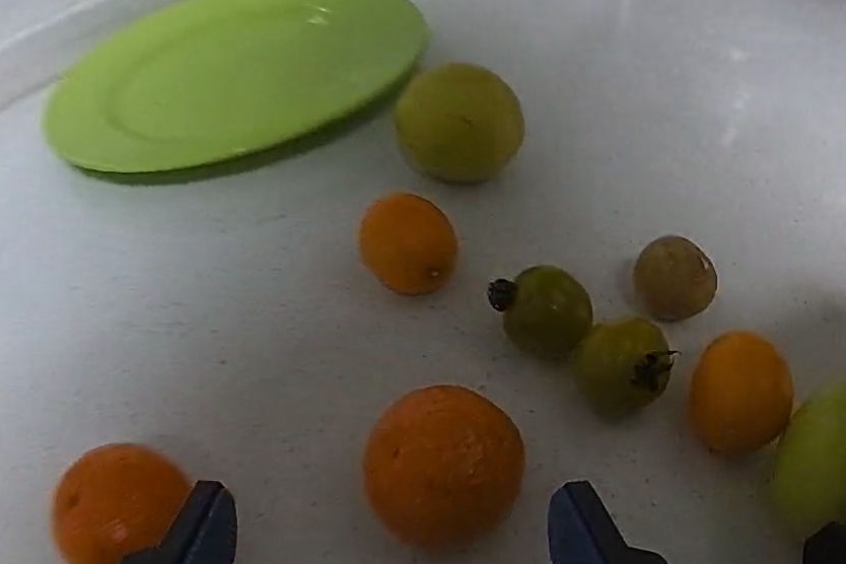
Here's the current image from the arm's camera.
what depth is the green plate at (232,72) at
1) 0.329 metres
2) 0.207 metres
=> 1)
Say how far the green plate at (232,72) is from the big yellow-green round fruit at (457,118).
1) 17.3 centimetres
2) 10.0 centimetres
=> 1)
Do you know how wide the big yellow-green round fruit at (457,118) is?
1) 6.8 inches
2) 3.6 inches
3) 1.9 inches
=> 3)
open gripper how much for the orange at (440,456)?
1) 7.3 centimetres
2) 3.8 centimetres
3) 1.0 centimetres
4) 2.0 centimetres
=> 2)
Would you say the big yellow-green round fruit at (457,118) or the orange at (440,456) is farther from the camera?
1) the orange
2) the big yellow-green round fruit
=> 2)
